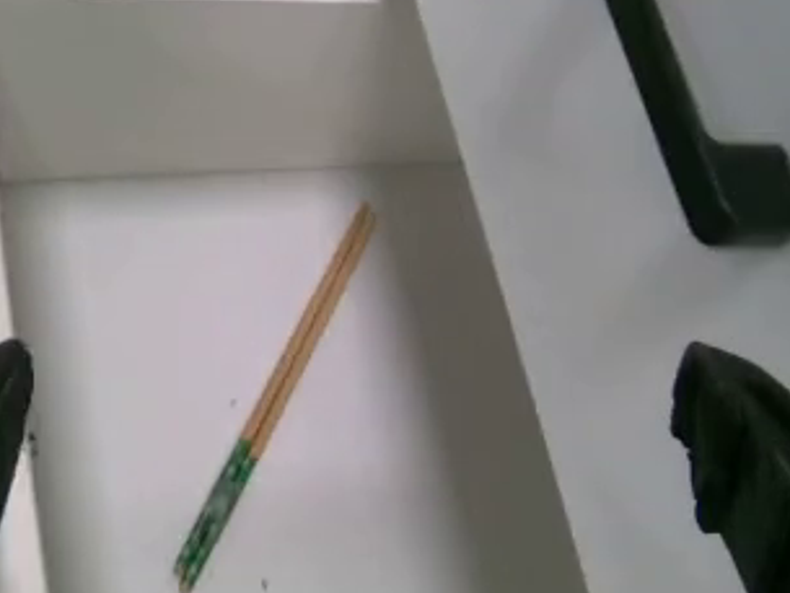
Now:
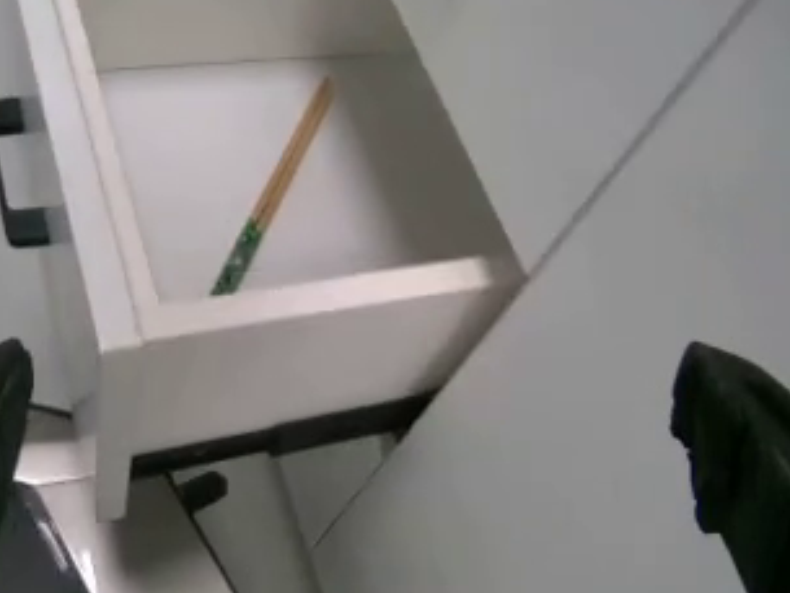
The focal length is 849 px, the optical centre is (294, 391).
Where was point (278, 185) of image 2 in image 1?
[285, 370]
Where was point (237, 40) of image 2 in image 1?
[249, 145]
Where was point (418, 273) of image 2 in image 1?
out of view
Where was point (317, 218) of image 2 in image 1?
[333, 423]
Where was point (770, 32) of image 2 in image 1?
out of view
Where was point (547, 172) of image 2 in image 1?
out of view
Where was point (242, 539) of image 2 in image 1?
out of view
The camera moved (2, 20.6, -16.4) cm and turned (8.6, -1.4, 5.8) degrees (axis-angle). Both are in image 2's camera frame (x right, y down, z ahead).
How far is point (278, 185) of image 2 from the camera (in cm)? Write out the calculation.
In image 1: (285, 370)
Lens distortion: small
With the camera's turn undone = (285, 370) rotated by (-8.6, 1.4, -5.8) degrees = (310, 498)
Shift in y = 498 − 185 = 313 px
Pixels from centre = 498 − 391 = 107 px
Depth = (focal length × move down − pixels from centre × move ahead) ÷ shift = (849 × 20.6 − 107 × (-16.4)) ÷ 313 = (17489.4 − (-1754.8)) ÷ 313 = 19244.2 ÷ 313 = 61.5 cm
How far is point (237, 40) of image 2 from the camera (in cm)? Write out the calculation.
In image 1: (249, 145)
Lens distortion: small
With the camera's turn undone = (249, 145) rotated by (-8.6, 1.4, -5.8) degrees = (253, 283)
Shift in y = 283 − 40 = 243 px
Pixels from centre = 283 − 391 = -108 px
Depth = (focal length × move down − pixels from centre × move ahead) ÷ shift = (849 × 20.6 − (-108) × (-16.4)) ÷ 243 = (17489.4 − 1771.2) ÷ 243 = 15718.2 ÷ 243 = 64.7 cm
